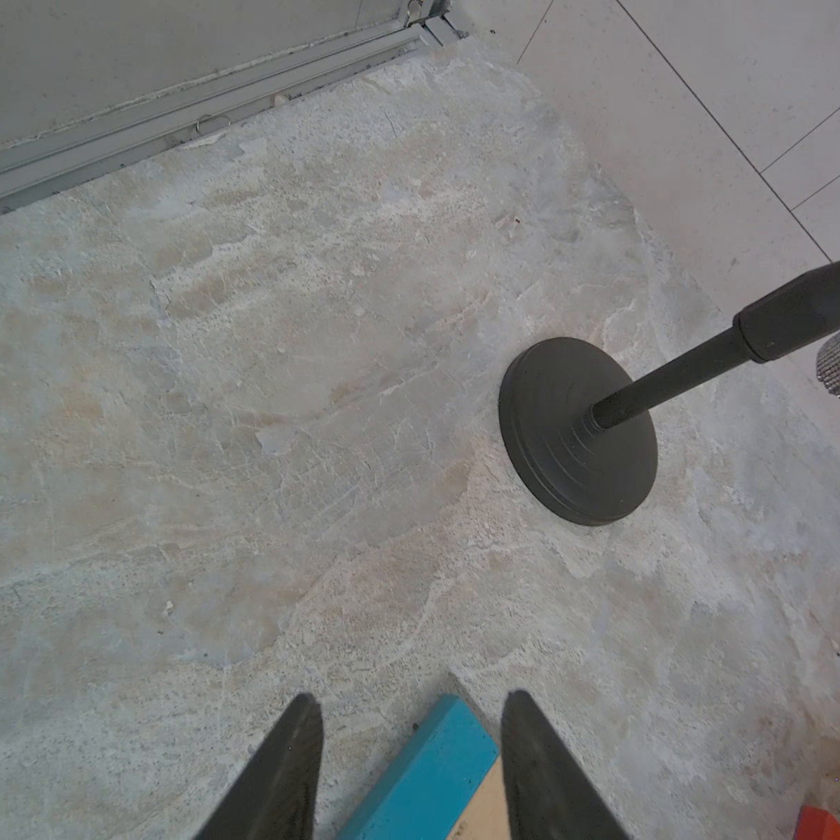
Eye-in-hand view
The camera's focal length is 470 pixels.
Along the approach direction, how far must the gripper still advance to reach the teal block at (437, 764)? 52 mm from the fingertips.
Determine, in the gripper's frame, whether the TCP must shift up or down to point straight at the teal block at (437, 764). Shift down.
